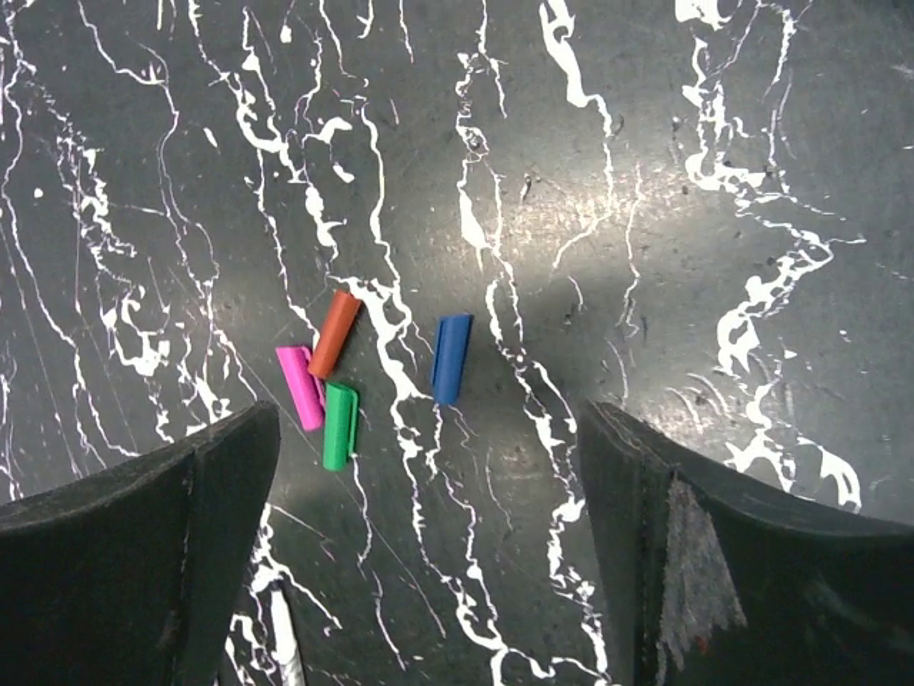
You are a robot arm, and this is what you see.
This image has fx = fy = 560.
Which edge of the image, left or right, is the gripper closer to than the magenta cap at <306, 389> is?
right
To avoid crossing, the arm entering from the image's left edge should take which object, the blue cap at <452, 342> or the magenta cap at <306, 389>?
the magenta cap
